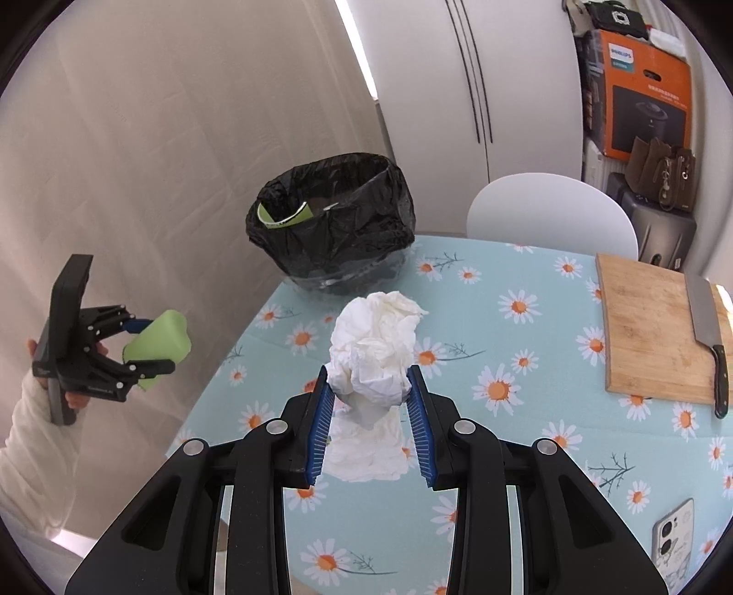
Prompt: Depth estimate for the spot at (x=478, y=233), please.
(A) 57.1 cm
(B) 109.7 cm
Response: (A)

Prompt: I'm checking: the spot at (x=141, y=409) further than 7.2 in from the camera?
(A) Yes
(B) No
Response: (A)

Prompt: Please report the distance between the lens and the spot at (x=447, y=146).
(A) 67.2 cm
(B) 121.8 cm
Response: (B)

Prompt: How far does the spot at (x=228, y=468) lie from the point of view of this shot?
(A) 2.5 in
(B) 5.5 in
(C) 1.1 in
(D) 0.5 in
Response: (A)

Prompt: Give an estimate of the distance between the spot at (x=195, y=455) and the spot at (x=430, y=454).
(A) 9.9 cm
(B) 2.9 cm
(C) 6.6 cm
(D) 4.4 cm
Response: (C)

